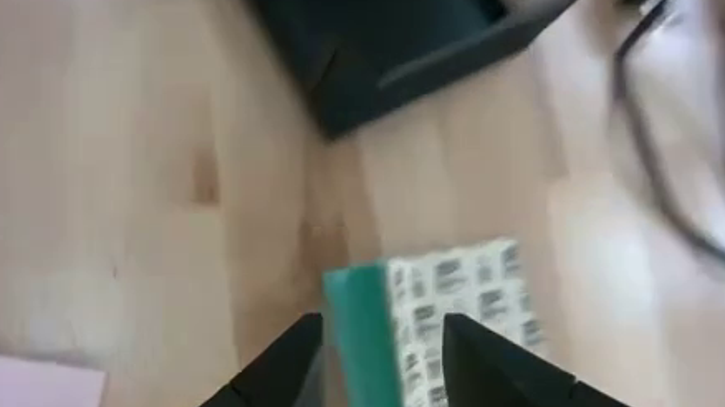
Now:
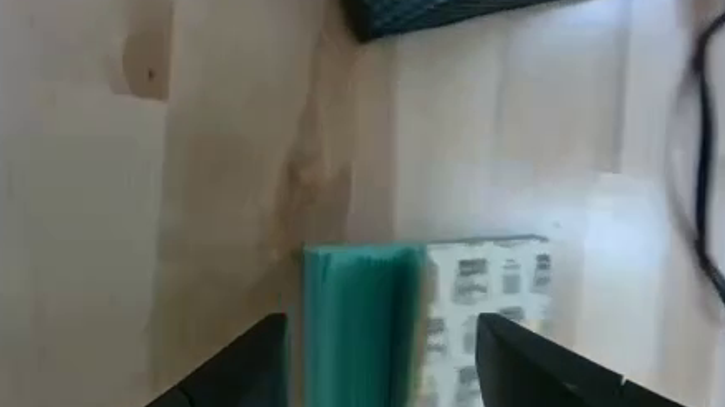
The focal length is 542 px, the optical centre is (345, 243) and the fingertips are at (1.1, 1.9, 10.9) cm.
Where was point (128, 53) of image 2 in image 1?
[194, 181]
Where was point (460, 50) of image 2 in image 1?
[405, 129]
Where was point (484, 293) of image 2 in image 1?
[463, 283]
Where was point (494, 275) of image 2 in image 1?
[468, 270]
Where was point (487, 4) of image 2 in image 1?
[417, 90]
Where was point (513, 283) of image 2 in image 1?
[487, 273]
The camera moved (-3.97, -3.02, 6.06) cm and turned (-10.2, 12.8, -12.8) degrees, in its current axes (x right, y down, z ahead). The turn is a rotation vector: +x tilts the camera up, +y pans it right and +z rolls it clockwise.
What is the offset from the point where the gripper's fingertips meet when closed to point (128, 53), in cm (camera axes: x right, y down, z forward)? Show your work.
Match in image 1: (194, 181)
Lens distortion: small
Without the rotation = (194, 181) rotated by (10.2, -12.8, 12.8) degrees = (75, 18)
Parallax in x = 75 − 128 = -53 px
Pixels from centre = 75 − 345 = -270 px
Depth = (focal length × move right − pixels from centre × move ahead) / parallax = (542 × (-3.97) − (-270) × 6.06) / (-53) = (-2151.74 − (-1636.2)) / (-53) = -515.54 / (-53) = 9.7 cm
Right of the camera = (x − centre x) × depth / focal length = (128 − 345) × 9.7 / 542 = -3.9 cm
Down from the camera = (y − centre y) × depth / focal length = (53 − 243) × 9.7 / 542 = -3.4 cm
From the fingertips = (right, down, depth) − fingertips = (-3.9, -3.4, 9.7) − (1.1, 1.9, 10.9) = (-5.0, -5.3, -1.2) cm
Between the fingers? no
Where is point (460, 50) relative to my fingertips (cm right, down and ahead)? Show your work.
Match in image 1: (405, 129)
Lens distortion: small
Without the rotation = (405, 129) rotated by (10.2, -12.8, 12.8) degrees = (320, 28)
Parallax in x = 320 − 460 = -140 px
Pixels from centre = 320 − 345 = -25 px
Depth = (focal length × move right − pixels from centre × move ahead) / parallax = (542 × (-3.97) − (-25) × 6.06) / (-140) = (-2151.74 − (-151.5)) / (-140) = -2000.24 / (-140) = 14.3 cm
Right of the camera = (x − centre x) × depth / focal length = (460 − 345) × 14.3 / 542 = 3.0 cm
Down from the camera = (y − centre y) × depth / focal length = (50 − 243) × 14.3 / 542 = -5.1 cm
From the fingertips = (right, down, depth) − fingertips = (3.0, -5.1, 14.3) − (1.1, 1.9, 10.9) = (1.9, -7.0, 3.4) cm
Between the fingers? no
